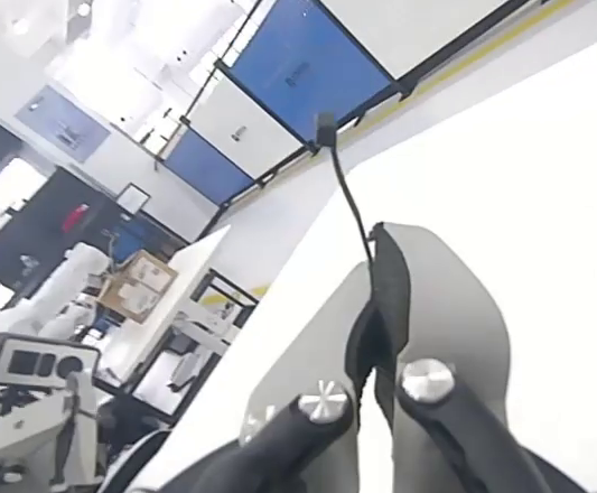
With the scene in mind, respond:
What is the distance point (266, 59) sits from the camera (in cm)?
316.5

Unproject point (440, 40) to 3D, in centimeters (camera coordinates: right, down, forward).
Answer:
(71.1, -101.0, 237.9)

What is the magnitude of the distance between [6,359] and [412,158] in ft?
1.507

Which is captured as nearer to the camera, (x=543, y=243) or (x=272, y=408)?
(x=272, y=408)

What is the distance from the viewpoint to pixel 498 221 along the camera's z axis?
1.287ft

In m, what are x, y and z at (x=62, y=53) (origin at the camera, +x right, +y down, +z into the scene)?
(-2.171, -1.861, 5.531)

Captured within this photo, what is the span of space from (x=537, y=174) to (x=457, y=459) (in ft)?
1.221

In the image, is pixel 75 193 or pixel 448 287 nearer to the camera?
pixel 448 287

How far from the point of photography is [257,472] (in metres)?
0.077

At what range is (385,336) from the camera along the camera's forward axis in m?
0.106

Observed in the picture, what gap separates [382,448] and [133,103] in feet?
18.367

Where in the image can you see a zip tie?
(346, 187)

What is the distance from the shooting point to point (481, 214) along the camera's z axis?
42.1 centimetres

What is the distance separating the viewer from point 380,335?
108mm

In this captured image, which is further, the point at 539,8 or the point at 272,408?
the point at 539,8

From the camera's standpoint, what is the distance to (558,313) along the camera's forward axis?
0.908 feet

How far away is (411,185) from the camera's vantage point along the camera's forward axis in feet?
1.922

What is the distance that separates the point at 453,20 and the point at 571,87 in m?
2.118
